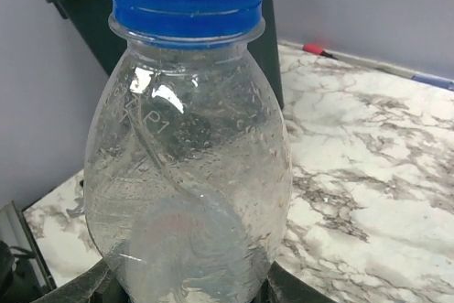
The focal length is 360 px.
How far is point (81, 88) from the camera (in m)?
0.741
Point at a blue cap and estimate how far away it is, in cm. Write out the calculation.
Position in the image: (181, 8)
Endpoints: (113, 8), (260, 8)
Size in pixels = 260 - 113 = 147 px
Real size ≈ 3.0 cm
Distance from the camera = focal length · real size / size in pixels = 360 · 3.0 / 147 = 7.3 cm
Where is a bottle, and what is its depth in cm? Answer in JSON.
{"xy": [188, 187], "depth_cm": 7.8}
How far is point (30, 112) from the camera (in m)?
0.708
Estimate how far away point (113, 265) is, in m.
0.097
